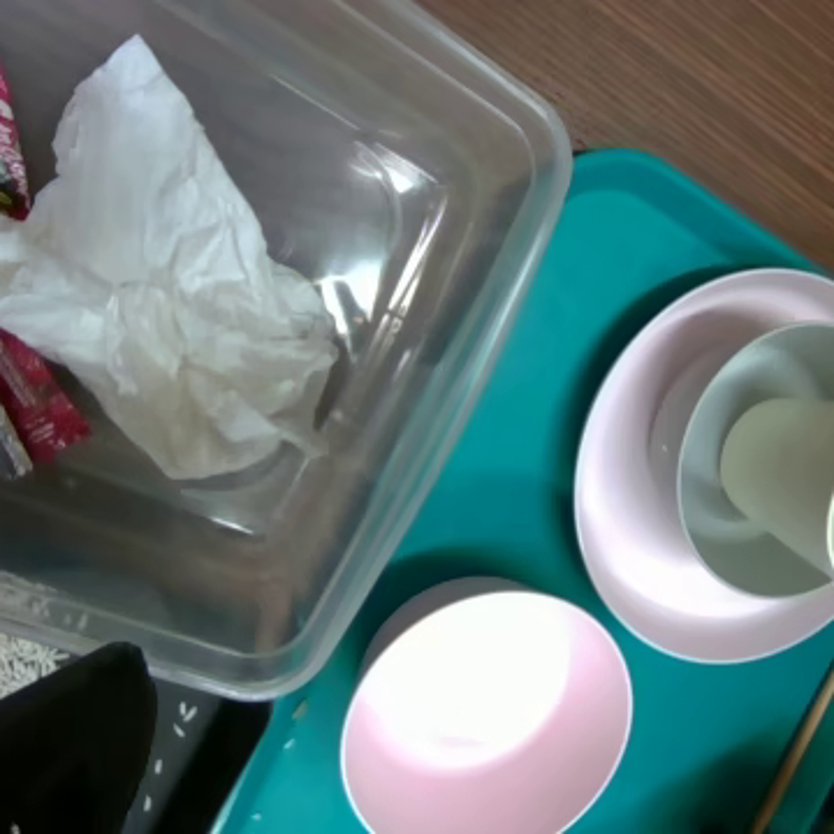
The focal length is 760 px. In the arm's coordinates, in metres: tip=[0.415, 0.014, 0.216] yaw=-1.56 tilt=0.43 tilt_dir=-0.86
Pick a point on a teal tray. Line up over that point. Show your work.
Teal tray: at (649, 235)
Spot straight below the gripper: (331, 407)
Gap right in the picture ≈ 0.140 m
Gap up in the picture ≈ 0.071 m
Picture right, in the arm's axes = (cos(yaw), sin(yaw)) = (cos(-1.56), sin(-1.56)) = (0.011, -1.000)
Picture up, in the arm's axes = (-sin(yaw), cos(yaw)) = (1.000, 0.011)
Move = gap right × picture right + gap up × picture up = 0.140 × (0.011, -1.000) + 0.071 × (1.000, 0.011) = (0.073, -0.139) m
Goal = tip + move = (0.415, 0.014) + (0.073, -0.139) = (0.488, -0.125) m
Distance to move = √(0.073² + (-0.139)²) = 0.157 m
Lined up before the move (within 0.02 m)? 0.157 ≥ 0.02, so no
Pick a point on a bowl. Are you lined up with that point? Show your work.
Bowl: at (492, 705)
Spot straight below the gripper: (331, 407)
Gap right in the picture ≈ 0.066 m
Gap up in the picture ≈ -0.137 m
Picture right, in the arm's axes = (cos(yaw), sin(yaw)) = (cos(-1.56), sin(-1.56)) = (0.011, -1.000)
Picture up, in the arm's axes = (-sin(yaw), cos(yaw)) = (1.000, 0.011)
Move = gap right × picture right + gap up × picture up = 0.066 × (0.011, -1.000) + (-0.137) × (1.000, 0.011) = (-0.136, -0.068) m
Goal = tip + move = (0.415, 0.014) + (-0.136, -0.068) = (0.279, -0.054) m
Distance to move = √((-0.136)² + (-0.068)²) = 0.152 m
Lined up (within 0.02 m)? 0.152 ≥ 0.02, so no
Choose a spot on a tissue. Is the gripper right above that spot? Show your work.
Tissue: at (135, 281)
Spot straight below the gripper: (331, 407)
Gap right in the picture ≈ -0.062 m
Gap up in the picture ≈ 0.050 m
Picture right, in the arm's axes = (cos(yaw), sin(yaw)) = (cos(-1.56), sin(-1.56)) = (0.011, -1.000)
Picture up, in the arm's axes = (-sin(yaw), cos(yaw)) = (1.000, 0.011)
Move = gap right × picture right + gap up × picture up = -0.062 × (0.011, -1.000) + 0.050 × (1.000, 0.011) = (0.049, 0.063) m
Goal = tip + move = (0.415, 0.014) + (0.049, 0.063) = (0.464, 0.077) m
Distance to move = √(0.049² + 0.063²) = 0.080 m
Lined up (within 0.02 m)? 0.080 ≥ 0.02, so no
